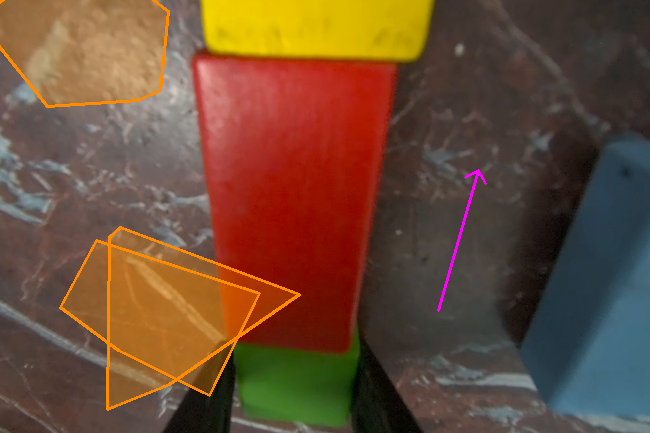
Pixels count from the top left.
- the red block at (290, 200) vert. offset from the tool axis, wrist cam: 6.0 cm up
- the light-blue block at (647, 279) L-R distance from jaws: 6.4 cm right
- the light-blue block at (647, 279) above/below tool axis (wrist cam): 4.7 cm up
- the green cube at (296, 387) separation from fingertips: 1.2 cm
